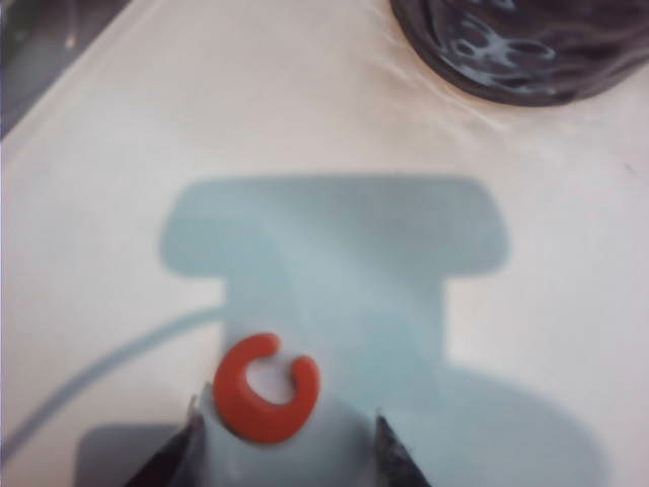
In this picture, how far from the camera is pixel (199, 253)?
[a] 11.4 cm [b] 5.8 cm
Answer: a
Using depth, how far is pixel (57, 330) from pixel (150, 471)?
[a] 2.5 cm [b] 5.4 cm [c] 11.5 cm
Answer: b
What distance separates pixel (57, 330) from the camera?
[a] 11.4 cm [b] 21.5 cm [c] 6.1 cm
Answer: a
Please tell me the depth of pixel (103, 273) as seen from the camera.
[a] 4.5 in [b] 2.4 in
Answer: a
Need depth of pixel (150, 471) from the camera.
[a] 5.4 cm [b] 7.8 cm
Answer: b
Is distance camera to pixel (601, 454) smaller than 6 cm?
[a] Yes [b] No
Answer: b
